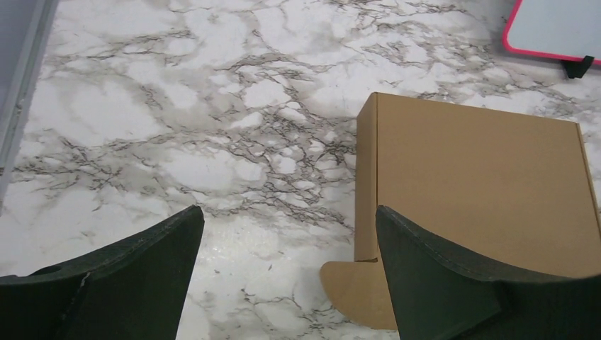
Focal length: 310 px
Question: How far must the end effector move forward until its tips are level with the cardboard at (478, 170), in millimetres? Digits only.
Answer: 131

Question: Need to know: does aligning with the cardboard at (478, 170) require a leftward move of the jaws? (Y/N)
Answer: N

